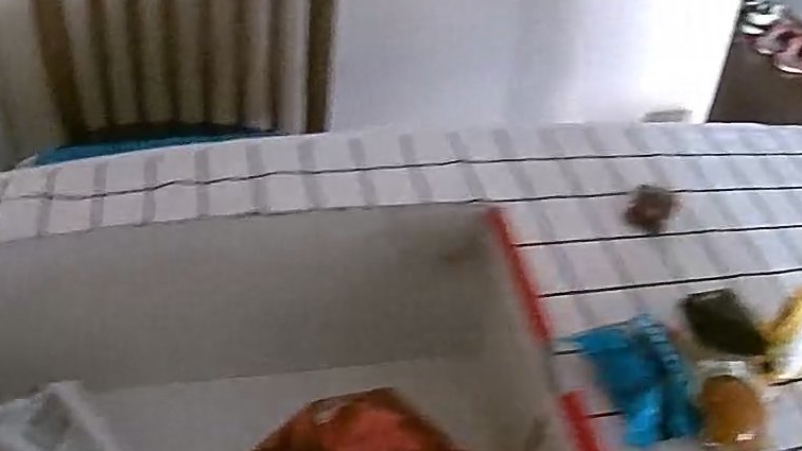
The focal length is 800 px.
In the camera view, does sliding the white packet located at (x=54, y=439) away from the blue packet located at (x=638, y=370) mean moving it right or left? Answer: left
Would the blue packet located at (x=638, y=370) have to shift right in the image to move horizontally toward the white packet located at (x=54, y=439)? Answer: no
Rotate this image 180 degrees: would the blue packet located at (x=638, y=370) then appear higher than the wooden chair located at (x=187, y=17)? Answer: yes
